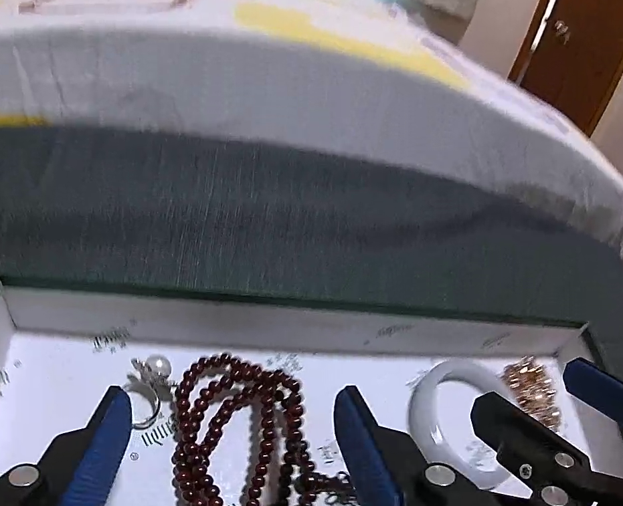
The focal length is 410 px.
**Question:** Need depth of the spot at pixel column 391, row 133 from the camera. Answer in a sentence.
**Answer:** The distance between the lens and the spot at pixel column 391, row 133 is 38.5 cm.

**Question:** Report the depth value at the spot at pixel column 173, row 188. Answer in a sentence.
**Answer:** Relative to the camera, the spot at pixel column 173, row 188 sits at a depth of 27.2 cm.

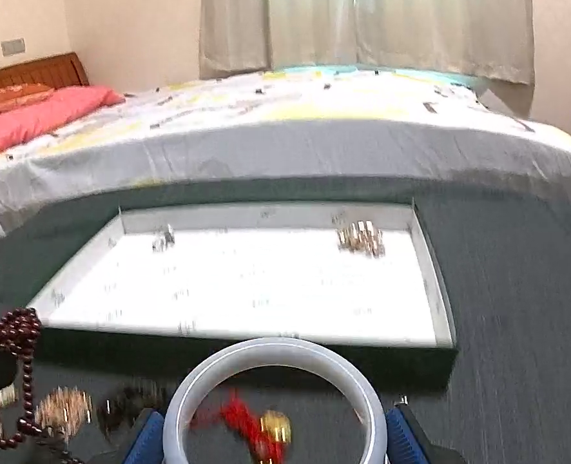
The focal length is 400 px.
**Question:** Need depth of the spot at pixel column 205, row 23 from the camera. Answer in a sentence.
**Answer:** The distance between the lens and the spot at pixel column 205, row 23 is 187.3 cm.

**Question:** Report the depth value at the spot at pixel column 78, row 425. Answer in a sentence.
**Answer:** Relative to the camera, the spot at pixel column 78, row 425 sits at a depth of 20.3 cm.

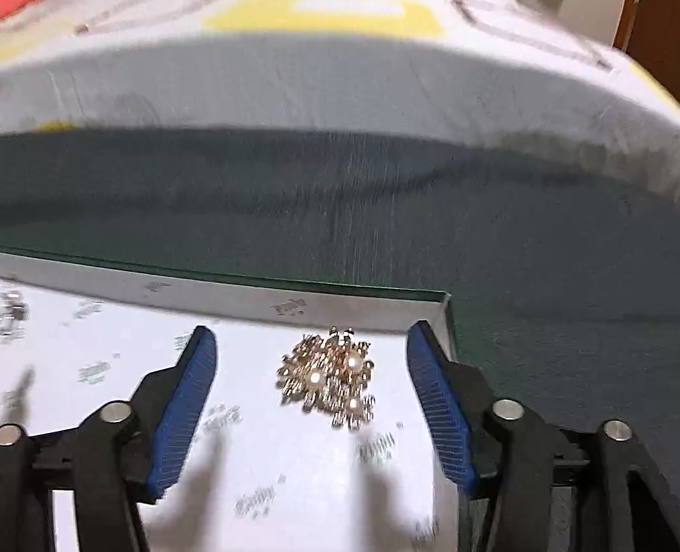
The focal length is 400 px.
**Question:** Need depth of the spot at pixel column 10, row 184 from the camera. Answer in a sentence.
**Answer:** The distance between the lens and the spot at pixel column 10, row 184 is 29.6 cm.

**Question:** Report the depth value at the spot at pixel column 254, row 223. Answer in a sentence.
**Answer:** Relative to the camera, the spot at pixel column 254, row 223 sits at a depth of 27.7 cm.

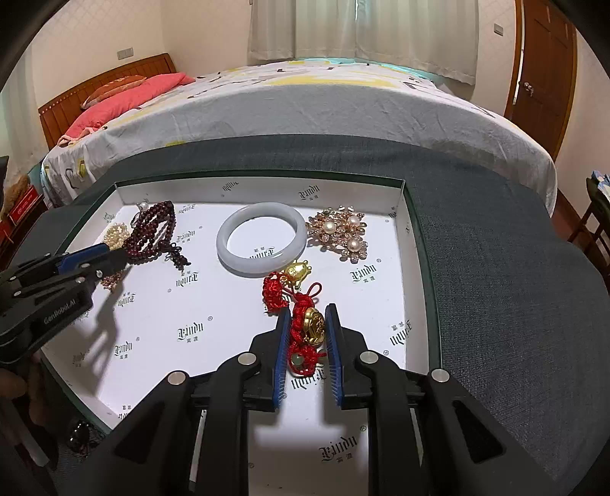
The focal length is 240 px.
**Question:** Need depth of the spot at pixel column 138, row 290 from the camera. Answer in a sentence.
**Answer:** The distance between the lens and the spot at pixel column 138, row 290 is 14.9 cm.

**Question:** Report the depth value at the spot at pixel column 402, row 428. Answer in a sentence.
**Answer:** Relative to the camera, the spot at pixel column 402, row 428 sits at a depth of 4.6 cm.

